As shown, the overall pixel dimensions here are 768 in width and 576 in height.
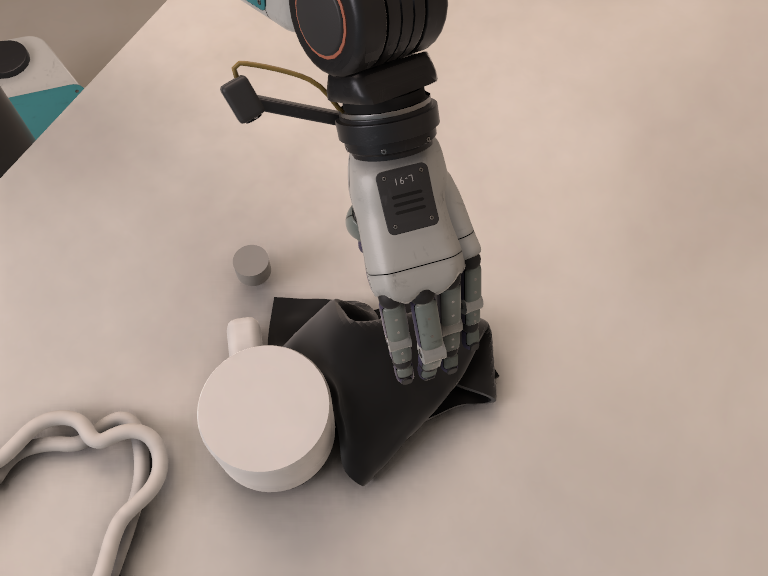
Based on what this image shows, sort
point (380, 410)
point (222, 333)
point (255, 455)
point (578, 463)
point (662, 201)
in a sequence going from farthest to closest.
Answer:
point (662, 201)
point (222, 333)
point (578, 463)
point (380, 410)
point (255, 455)

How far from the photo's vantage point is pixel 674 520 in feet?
2.140

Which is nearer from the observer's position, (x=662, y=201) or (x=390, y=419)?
(x=390, y=419)

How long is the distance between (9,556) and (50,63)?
126.3 cm

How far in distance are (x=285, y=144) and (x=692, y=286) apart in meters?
0.479

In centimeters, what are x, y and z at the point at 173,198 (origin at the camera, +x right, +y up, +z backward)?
(-23.5, 10.0, -79.6)

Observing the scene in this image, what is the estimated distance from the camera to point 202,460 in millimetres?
667

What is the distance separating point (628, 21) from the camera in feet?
3.061

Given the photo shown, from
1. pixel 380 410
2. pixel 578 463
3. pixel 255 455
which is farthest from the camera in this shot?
pixel 578 463

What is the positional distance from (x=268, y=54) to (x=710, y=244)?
571mm

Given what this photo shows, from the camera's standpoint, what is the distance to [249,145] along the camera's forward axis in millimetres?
831

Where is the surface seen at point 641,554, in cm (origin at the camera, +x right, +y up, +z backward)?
(23.0, -23.9, -63.8)

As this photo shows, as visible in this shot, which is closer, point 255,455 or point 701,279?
point 255,455

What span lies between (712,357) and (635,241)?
0.147 meters

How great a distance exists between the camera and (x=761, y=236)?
79.0 centimetres

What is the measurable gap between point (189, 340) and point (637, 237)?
49.3 cm

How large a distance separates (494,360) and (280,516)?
0.838 feet

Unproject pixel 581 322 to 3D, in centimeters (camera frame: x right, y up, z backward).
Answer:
(20.5, -3.6, -73.9)

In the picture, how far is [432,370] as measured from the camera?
512 millimetres

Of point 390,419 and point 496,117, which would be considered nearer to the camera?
point 390,419

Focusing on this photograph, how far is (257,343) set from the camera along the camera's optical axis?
68.0cm

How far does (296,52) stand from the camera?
35.31 inches

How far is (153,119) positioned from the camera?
845 mm
